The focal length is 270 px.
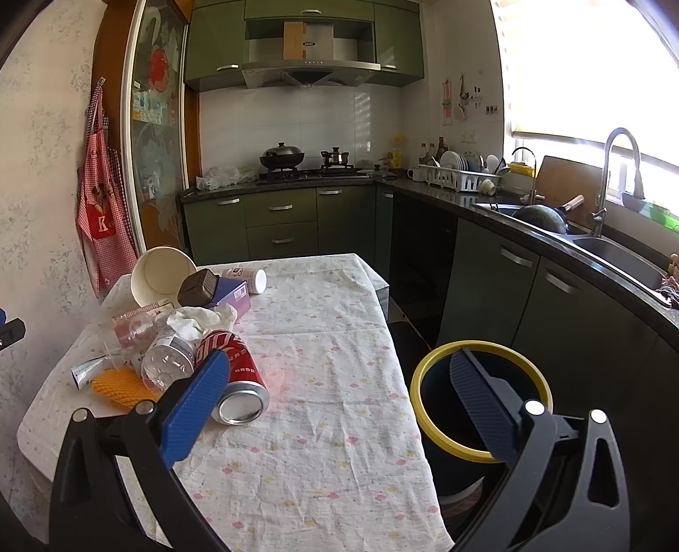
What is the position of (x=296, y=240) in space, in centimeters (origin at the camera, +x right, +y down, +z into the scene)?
(-28.4, -23.1, 173.2)

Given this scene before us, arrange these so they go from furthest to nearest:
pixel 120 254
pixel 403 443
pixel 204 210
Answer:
pixel 204 210, pixel 120 254, pixel 403 443

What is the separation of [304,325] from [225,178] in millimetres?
1703

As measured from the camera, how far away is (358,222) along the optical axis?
69.61 inches

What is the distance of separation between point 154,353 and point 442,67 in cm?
221.9

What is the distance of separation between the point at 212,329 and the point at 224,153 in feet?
6.500

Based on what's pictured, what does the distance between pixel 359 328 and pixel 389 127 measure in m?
2.154

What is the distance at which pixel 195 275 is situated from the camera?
0.390 m

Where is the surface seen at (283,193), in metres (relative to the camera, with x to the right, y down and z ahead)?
(-0.348, -0.519, 1.591)

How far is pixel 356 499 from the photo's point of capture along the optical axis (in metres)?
0.172

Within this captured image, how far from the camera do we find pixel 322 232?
5.727 feet

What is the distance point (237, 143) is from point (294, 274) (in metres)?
1.794

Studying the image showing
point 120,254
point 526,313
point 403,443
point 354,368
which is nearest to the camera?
point 403,443

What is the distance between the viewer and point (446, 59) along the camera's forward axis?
4.371ft

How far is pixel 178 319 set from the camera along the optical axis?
0.981 feet

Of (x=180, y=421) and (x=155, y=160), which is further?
(x=155, y=160)

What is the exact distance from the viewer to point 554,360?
1.699 ft

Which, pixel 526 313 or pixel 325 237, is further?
pixel 325 237

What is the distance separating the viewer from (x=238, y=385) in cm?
22.5

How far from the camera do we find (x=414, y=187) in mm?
1329

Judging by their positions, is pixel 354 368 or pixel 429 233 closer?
pixel 354 368

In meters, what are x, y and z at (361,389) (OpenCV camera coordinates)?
(0.026, 0.133, 0.293)

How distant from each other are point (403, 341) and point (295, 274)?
3.262 ft
